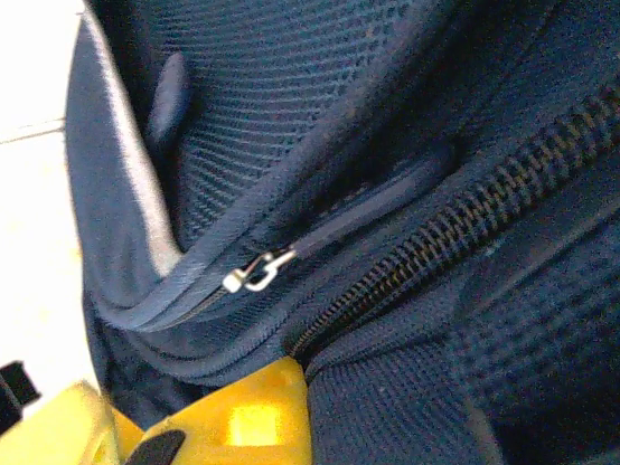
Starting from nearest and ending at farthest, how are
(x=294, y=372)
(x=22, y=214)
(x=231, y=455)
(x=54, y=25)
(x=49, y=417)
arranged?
(x=231, y=455)
(x=294, y=372)
(x=49, y=417)
(x=54, y=25)
(x=22, y=214)

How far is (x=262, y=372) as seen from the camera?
8.3cm

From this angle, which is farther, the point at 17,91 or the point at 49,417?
the point at 17,91

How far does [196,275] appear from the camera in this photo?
0.354ft

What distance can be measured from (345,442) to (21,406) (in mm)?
195

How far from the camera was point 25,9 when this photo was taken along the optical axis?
46.2 centimetres

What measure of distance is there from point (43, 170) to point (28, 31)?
0.246m

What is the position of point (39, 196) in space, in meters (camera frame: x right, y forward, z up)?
(-0.412, 0.670, 0.056)

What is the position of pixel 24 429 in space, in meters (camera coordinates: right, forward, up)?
(-0.079, 0.123, -0.054)

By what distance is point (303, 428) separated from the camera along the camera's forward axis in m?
0.065

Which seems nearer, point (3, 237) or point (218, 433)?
point (218, 433)

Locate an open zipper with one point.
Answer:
(461, 221)

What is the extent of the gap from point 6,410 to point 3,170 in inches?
23.56

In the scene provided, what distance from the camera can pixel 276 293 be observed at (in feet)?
0.338

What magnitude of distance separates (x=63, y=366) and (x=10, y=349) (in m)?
0.072

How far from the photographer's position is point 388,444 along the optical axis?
0.060 meters

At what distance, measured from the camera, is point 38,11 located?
472 millimetres

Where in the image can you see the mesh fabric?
(282,76)

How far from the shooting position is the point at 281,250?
0.099 metres
